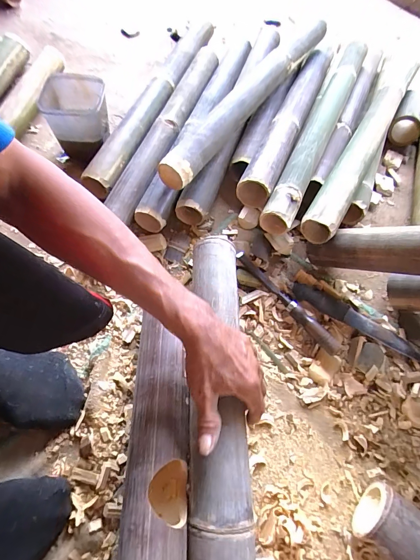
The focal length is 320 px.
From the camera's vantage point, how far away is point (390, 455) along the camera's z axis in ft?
1.554

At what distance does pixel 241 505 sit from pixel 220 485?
30 mm

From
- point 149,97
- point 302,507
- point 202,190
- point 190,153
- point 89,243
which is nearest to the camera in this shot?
point 89,243

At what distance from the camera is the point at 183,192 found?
1.998ft

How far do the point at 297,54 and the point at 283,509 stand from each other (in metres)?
0.871

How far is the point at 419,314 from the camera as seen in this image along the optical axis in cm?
58.4

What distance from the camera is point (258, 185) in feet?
1.790

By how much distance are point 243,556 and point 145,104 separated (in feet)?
2.596

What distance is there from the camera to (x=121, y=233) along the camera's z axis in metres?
0.343

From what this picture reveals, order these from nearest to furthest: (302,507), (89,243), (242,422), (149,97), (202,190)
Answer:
(89,243) < (242,422) < (302,507) < (202,190) < (149,97)

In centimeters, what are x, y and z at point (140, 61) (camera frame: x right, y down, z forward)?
(-17.8, -55.8, 81.2)

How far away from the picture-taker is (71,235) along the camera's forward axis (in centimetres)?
32.1

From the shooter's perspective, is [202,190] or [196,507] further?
[202,190]

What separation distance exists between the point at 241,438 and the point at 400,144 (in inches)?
30.62

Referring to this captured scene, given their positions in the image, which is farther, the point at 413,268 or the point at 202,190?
the point at 202,190

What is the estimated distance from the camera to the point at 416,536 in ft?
1.223

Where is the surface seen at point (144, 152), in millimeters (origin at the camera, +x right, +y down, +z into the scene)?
(-129, -249, 624)

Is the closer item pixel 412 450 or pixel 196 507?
pixel 196 507

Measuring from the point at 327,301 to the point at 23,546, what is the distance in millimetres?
545

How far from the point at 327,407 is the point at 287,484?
127 mm

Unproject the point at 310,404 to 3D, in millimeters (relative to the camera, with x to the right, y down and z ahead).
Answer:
(159, 197, 502)

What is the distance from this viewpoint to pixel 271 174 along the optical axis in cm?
56.0

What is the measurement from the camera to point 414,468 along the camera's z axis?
469 millimetres
